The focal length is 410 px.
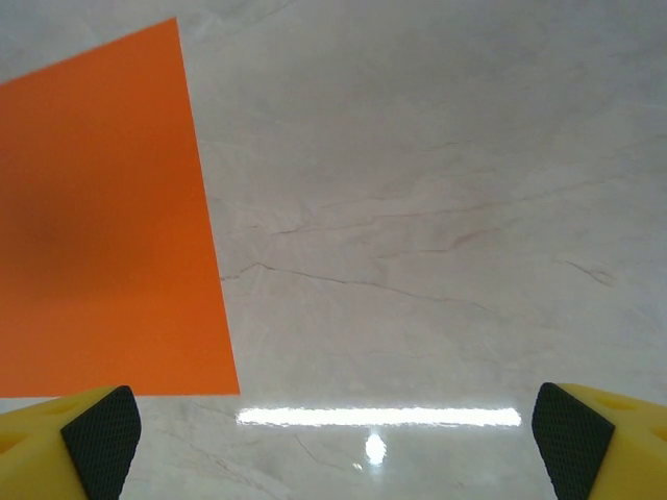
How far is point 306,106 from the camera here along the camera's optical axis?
182mm

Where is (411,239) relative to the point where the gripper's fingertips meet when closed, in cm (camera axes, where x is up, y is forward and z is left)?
(4.0, 8.0, -3.3)

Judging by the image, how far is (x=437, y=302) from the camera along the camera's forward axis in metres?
0.172

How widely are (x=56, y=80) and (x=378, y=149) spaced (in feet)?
0.619

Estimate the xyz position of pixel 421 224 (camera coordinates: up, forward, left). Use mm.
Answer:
(11, 171, -39)

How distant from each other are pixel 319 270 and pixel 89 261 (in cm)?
14.0

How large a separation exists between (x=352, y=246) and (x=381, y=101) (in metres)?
0.063

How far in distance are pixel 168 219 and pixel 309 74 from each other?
0.333 feet

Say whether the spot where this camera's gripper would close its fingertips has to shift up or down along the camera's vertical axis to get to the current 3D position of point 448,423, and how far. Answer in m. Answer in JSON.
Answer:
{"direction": "down", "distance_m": 0.039}

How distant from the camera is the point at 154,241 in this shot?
21.6cm

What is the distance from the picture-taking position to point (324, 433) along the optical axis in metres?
0.195

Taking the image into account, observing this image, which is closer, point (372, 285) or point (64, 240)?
point (372, 285)

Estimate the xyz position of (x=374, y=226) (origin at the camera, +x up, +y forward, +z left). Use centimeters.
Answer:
(1.1, 17.8, -2.0)

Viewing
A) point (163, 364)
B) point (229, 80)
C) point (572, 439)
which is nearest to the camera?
point (572, 439)

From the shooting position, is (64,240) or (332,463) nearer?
(332,463)

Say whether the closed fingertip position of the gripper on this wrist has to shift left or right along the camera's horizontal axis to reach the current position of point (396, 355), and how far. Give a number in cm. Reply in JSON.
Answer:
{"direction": "right", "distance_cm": 2.8}

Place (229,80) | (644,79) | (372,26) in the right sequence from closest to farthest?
(644,79) → (372,26) → (229,80)

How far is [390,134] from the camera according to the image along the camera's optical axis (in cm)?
17.2

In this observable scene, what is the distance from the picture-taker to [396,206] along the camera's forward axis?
17.4 cm

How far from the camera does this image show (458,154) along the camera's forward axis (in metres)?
0.164

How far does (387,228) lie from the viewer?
6.93 inches

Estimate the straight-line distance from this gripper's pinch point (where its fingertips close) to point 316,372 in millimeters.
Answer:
103

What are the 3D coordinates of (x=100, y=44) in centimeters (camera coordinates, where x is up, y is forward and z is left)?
(11.0, 21.4, 12.1)

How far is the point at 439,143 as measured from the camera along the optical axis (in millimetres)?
166

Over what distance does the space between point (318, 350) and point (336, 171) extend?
0.083 m

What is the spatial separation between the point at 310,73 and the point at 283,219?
0.066 m

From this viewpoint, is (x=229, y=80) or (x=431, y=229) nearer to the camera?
(x=431, y=229)
